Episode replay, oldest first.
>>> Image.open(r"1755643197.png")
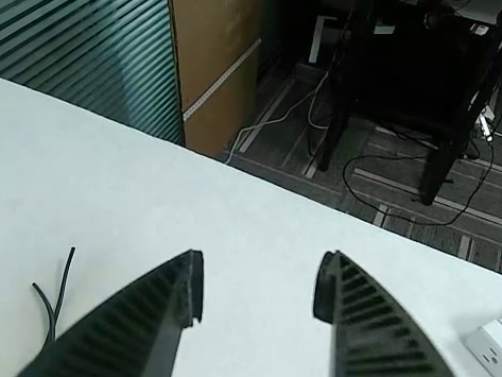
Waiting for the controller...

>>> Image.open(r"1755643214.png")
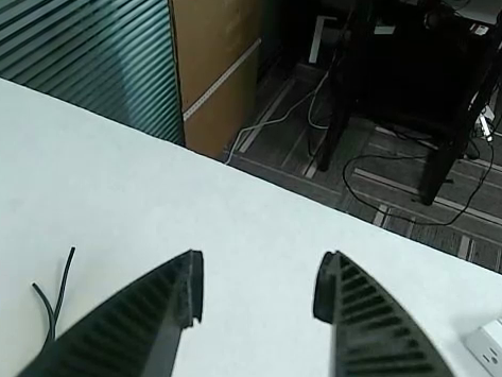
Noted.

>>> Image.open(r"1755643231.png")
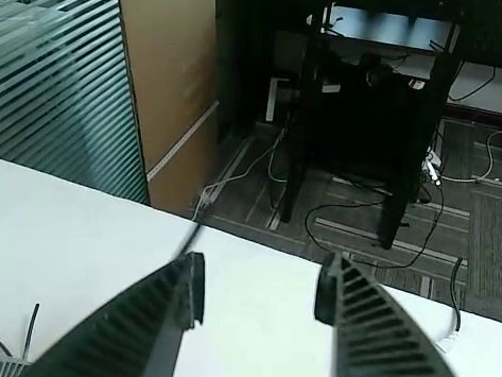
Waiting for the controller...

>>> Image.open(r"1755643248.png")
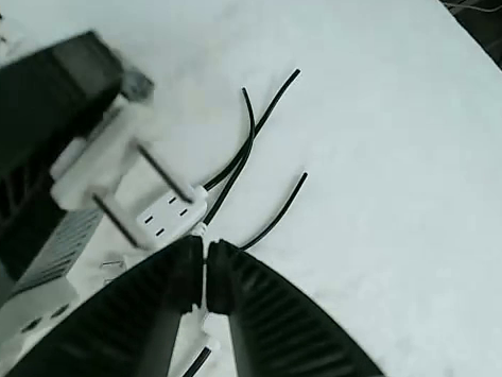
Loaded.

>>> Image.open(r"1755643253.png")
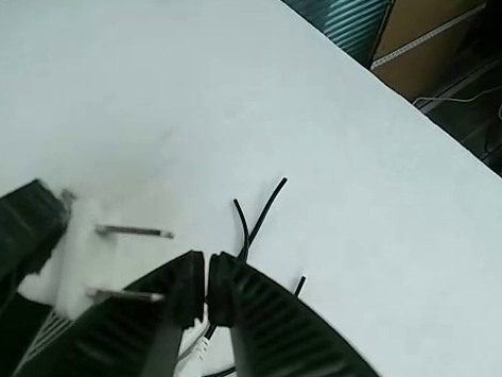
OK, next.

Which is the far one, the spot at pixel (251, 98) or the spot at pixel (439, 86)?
The spot at pixel (439, 86).
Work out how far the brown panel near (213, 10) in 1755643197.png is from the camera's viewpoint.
1.24 m.
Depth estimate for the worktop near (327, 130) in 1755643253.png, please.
0.47 m.
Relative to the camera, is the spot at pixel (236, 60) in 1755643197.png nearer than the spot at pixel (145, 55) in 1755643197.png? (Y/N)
N.
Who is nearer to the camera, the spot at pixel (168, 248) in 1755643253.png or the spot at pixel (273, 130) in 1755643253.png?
The spot at pixel (168, 248) in 1755643253.png.
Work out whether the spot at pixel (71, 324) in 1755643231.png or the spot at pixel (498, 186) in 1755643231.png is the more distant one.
The spot at pixel (498, 186) in 1755643231.png.
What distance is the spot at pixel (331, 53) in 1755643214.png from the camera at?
1.88 m.
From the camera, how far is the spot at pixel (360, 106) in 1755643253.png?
0.49 m.
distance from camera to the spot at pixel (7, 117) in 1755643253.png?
0.45 m.
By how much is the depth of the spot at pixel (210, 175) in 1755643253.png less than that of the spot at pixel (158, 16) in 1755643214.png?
0.65 m.
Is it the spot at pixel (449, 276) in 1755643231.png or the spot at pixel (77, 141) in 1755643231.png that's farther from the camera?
The spot at pixel (449, 276) in 1755643231.png.
